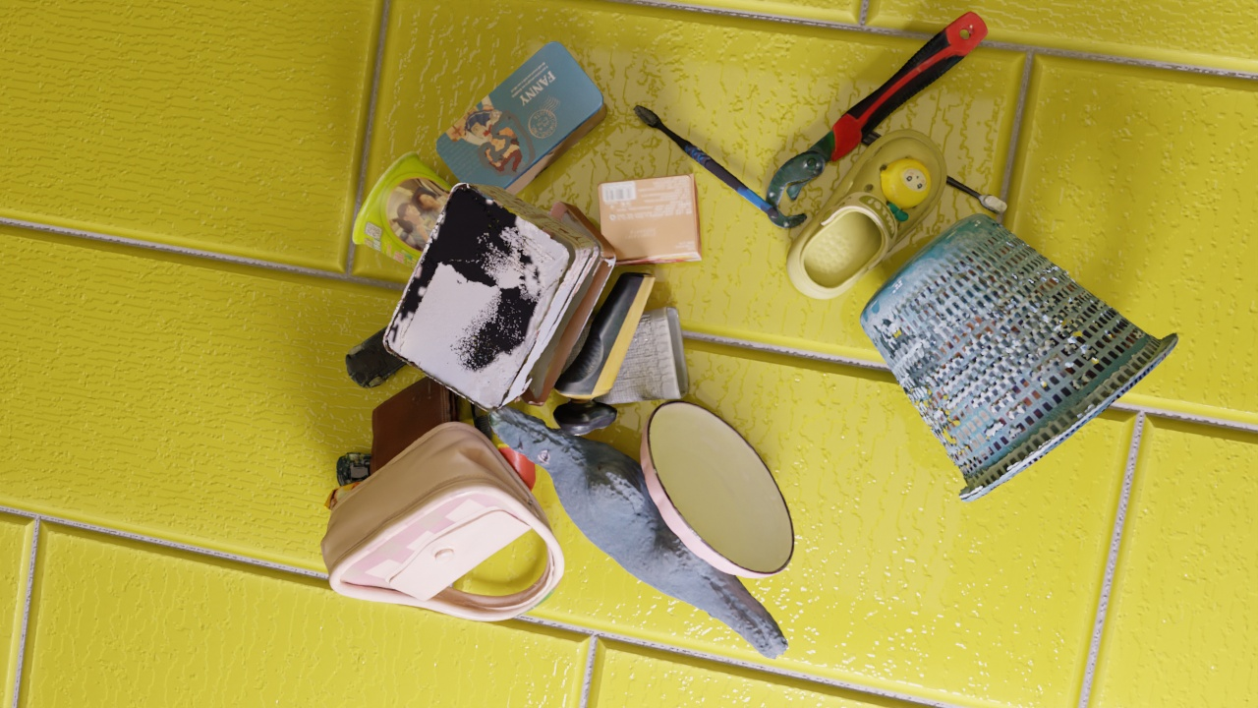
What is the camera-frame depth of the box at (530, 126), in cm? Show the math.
Opposite edges: (458, 181), (585, 72)
Actual span across the line of sight ~ 17.2 cm
Span in pixels = sqrt((585 - 458)**2 + (181 - 72)**2) = 167 px
Focal length ~ 900 px
Depth = focal length * actual span / span in pixels = 900 * 17.2 / 167 = 92.7 cm
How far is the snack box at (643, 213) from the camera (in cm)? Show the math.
Opposite edges: (599, 219), (698, 219)
Actual span across the line of sight ~ 9.9 cm
Span in pixels = 698 - 599 = 99 px
Depth = focal length * actual span / span in pixels = 900 * 9.9 / 99 = 90.0 cm
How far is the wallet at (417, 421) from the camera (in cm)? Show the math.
Opposite edges: (371, 450), (456, 396)
Actual span across the line of sight ~ 10.4 cm
Span in pixels = sqrt((456 - 371)**2 + (450 - 396)**2) = 101 px
Depth = focal length * actual span / span in pixels = 900 * 10.4 / 101 = 92.7 cm
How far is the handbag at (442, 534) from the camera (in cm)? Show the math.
Opposite edges: (321, 550), (562, 550)
Actual span across the line of sight ~ 24.0 cm
Span in pixels = 562 - 321 = 241 px
Depth = focal length * actual span / span in pixels = 900 * 24.0 / 241 = 89.6 cm
